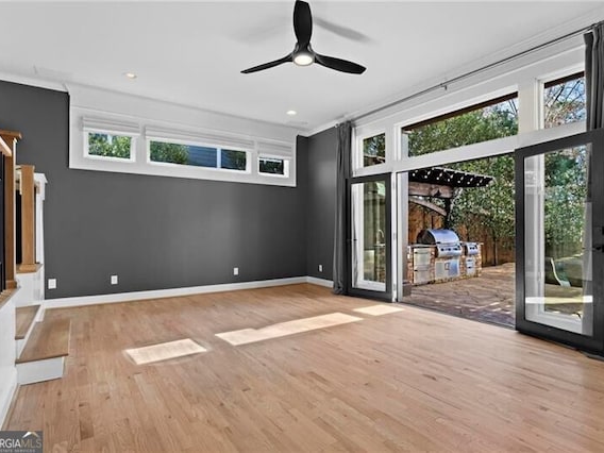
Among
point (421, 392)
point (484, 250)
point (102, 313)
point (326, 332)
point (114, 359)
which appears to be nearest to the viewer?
point (421, 392)

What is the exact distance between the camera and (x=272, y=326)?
13.5 feet

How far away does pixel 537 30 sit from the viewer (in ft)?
11.4

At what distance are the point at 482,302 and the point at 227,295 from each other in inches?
154

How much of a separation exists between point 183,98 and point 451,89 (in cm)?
375

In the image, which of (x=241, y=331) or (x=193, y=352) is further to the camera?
(x=241, y=331)

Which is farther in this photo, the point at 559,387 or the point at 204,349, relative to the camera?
the point at 204,349

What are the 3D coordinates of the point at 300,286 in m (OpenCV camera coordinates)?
(-0.02, 1.10, 6.81)

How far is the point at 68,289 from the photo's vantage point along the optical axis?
16.9 feet

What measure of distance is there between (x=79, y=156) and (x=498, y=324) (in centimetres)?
575

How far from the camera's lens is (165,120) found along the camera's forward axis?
19.2 feet

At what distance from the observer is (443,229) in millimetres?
8797

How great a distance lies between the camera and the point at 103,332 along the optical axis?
3.94 m

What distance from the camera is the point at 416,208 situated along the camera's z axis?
893cm

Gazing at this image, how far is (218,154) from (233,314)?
298 cm

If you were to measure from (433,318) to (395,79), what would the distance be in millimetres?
3016

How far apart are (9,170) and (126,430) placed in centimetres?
184

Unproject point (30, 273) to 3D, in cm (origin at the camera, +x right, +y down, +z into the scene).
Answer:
(-255, 44, 360)

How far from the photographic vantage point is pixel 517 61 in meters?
3.86

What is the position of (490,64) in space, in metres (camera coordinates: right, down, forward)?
(2.11, -1.81, 4.06)

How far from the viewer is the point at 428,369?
110 inches

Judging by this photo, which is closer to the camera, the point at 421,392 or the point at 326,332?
the point at 421,392

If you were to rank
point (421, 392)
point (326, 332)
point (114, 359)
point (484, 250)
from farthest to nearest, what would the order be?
point (484, 250) > point (326, 332) > point (114, 359) > point (421, 392)
